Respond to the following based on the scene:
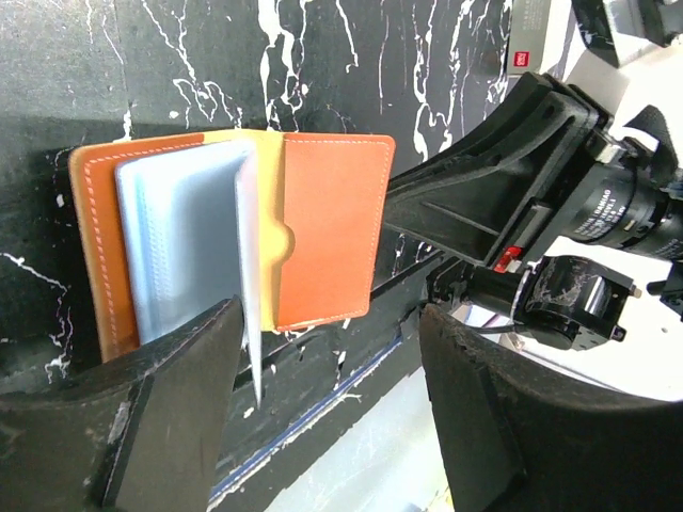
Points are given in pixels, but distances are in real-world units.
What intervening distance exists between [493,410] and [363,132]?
202 millimetres

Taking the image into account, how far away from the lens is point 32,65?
11.9 cm

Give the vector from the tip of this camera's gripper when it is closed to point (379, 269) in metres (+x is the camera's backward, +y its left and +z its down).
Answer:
(-0.170, -0.036, -0.011)

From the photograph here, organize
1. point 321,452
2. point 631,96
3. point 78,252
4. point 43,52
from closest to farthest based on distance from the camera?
point 43,52
point 78,252
point 631,96
point 321,452

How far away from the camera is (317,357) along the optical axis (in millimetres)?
292

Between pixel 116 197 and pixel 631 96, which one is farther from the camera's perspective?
pixel 631 96

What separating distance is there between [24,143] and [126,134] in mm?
31

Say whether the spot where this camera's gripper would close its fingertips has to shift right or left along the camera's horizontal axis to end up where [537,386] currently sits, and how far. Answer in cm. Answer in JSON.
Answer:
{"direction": "right", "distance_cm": 3.9}

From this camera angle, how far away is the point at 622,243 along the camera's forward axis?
24.9 centimetres

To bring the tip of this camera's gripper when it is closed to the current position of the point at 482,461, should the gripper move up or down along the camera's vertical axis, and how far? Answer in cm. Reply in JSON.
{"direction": "down", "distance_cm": 2.3}

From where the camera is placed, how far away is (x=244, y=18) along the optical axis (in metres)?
0.17

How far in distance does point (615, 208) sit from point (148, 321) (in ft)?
0.79

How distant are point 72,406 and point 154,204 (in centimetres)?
8.9

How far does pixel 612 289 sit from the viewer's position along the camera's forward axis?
38.1cm

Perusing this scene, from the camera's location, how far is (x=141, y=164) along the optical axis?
0.414 feet

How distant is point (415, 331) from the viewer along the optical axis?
413 mm

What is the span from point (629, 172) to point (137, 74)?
0.24 m

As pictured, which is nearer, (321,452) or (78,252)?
(78,252)

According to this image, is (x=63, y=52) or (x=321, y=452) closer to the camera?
(x=63, y=52)

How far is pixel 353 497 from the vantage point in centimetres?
42.4

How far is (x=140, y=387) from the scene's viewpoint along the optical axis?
0.246ft

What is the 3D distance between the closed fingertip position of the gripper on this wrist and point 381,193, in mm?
88

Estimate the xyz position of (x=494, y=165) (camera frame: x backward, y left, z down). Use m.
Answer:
(-0.217, -0.084, -0.048)

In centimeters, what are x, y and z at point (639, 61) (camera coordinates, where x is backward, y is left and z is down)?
(-19.5, -14.4, -9.3)

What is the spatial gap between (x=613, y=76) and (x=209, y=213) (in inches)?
8.05

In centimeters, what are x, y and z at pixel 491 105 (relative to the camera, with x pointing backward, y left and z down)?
(-39.4, -14.9, -14.6)

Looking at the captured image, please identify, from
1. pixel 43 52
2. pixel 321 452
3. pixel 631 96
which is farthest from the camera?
pixel 321 452
